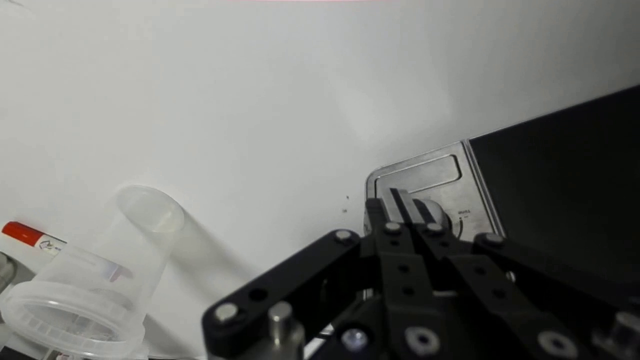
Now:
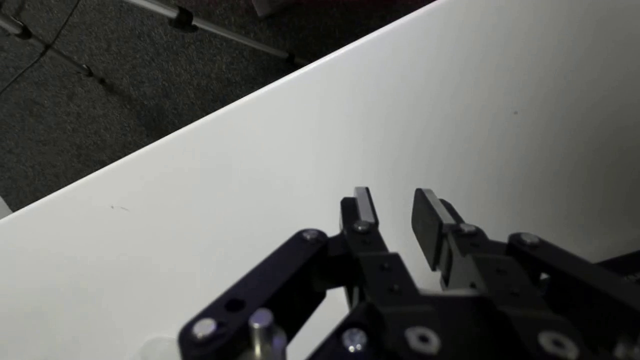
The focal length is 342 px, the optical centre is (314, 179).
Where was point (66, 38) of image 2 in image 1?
out of view
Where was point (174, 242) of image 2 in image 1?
[102, 53]
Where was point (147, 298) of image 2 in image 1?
[96, 136]
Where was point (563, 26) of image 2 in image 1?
out of view
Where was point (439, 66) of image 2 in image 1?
out of view
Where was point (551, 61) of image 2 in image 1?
out of view
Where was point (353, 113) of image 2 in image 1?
out of view
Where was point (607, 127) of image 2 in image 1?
out of view
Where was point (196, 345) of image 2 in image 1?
on the gripper
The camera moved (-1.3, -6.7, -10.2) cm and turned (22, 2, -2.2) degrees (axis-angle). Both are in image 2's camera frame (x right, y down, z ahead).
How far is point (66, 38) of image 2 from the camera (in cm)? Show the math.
Same point in image 1: out of view, so can't triangulate
Estimated depth ≈ 123.2 cm
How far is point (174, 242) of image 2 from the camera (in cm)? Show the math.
Same point in image 1: (102, 53)
Lens distortion: small
With the camera's turn undone = (102, 53) rotated by (-22, -2, 2.2) degrees = (102, 181)
Shift in x = 102 − 174 = -72 px
Pixels from centre = 102 − 314 = -212 px
Depth = (focal length × move right − pixels from centre × move ahead) ÷ shift = (342 × (-1.3) − (-212) × (-10.2)) ÷ (-72) = (-444.6 − 2162.4) ÷ (-72) = -2607 ÷ (-72) = 36.2 cm
